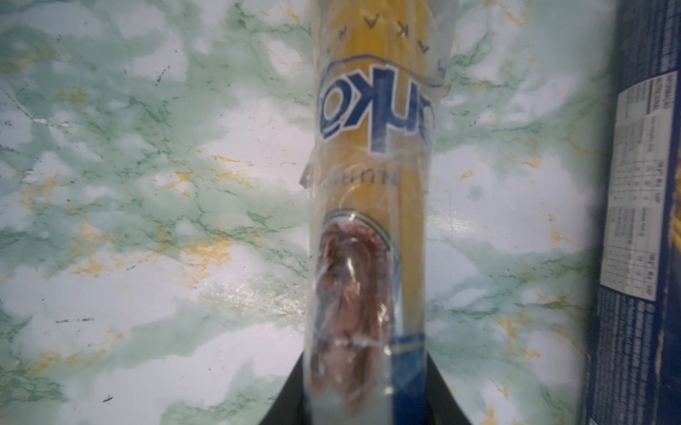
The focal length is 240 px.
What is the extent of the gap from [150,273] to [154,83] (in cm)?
11.1

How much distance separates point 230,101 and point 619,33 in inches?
9.12

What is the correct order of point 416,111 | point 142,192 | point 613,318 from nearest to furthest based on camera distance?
1. point 416,111
2. point 613,318
3. point 142,192

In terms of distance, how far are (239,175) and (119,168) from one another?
78 millimetres

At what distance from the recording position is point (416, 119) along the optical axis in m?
0.07

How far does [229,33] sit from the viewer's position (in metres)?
0.15

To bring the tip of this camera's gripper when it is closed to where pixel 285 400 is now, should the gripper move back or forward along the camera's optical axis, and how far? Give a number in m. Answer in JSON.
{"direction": "back", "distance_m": 0.040}

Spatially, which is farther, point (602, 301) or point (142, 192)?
point (142, 192)

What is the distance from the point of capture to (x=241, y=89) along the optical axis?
14.6cm

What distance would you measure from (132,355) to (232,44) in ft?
0.63

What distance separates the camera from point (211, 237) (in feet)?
0.48

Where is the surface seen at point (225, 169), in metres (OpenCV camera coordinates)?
(-0.079, -0.023, 0.147)

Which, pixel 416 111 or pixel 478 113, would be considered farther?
pixel 478 113

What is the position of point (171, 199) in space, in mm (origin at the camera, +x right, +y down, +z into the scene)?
(-113, -5, 148)

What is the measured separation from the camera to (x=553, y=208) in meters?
0.14

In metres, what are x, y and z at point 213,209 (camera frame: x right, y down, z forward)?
(-0.086, 0.001, 0.147)

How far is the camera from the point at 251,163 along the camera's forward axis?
0.478 ft

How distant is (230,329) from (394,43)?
0.540 feet

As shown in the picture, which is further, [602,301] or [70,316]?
[70,316]

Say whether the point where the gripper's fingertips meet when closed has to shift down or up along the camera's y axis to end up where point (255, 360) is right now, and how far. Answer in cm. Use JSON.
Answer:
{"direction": "down", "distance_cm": 3.7}

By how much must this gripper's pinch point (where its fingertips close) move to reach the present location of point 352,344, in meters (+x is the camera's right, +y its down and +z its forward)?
(-0.001, -0.023, -0.044)

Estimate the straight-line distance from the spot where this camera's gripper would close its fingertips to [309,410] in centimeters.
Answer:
4.2

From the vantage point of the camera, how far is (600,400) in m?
0.12

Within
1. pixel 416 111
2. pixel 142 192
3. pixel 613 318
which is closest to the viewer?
pixel 416 111

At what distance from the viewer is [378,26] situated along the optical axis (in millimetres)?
69

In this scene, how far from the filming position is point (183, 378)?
0.15 m
